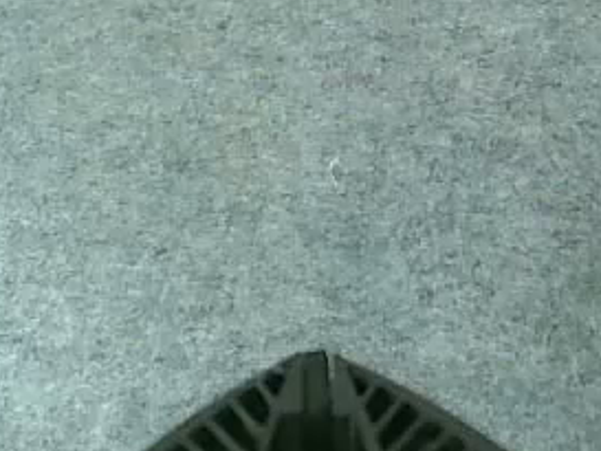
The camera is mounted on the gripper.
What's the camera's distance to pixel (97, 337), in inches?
~15.0in
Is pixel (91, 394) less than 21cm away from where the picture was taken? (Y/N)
N
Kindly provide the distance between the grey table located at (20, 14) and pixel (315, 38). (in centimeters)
~13.1cm
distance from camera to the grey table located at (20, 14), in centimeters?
~44.3cm
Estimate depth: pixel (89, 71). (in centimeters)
~42.6cm
